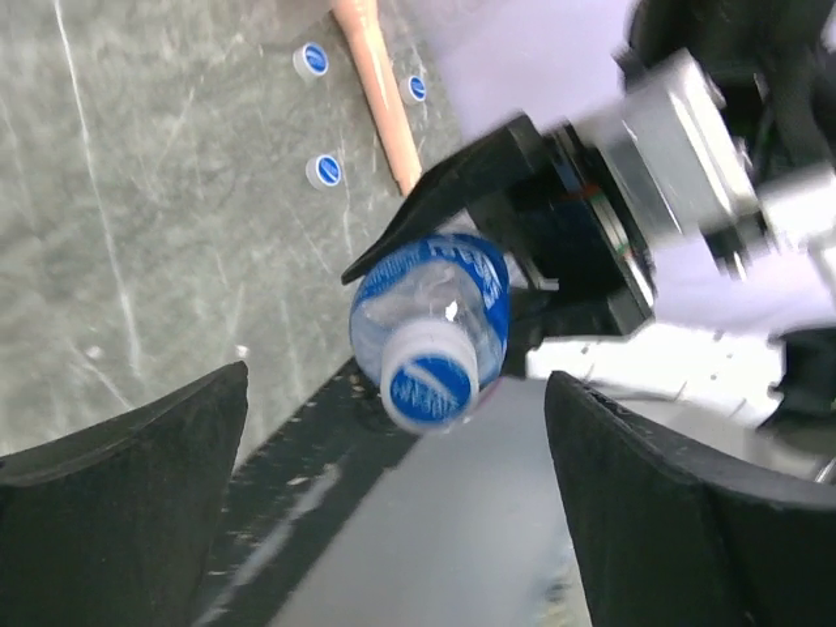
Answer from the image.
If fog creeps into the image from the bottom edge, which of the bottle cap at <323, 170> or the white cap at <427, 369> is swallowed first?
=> the white cap
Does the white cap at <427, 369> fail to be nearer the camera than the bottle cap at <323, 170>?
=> no
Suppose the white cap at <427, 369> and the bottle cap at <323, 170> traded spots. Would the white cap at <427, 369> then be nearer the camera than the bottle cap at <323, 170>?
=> no
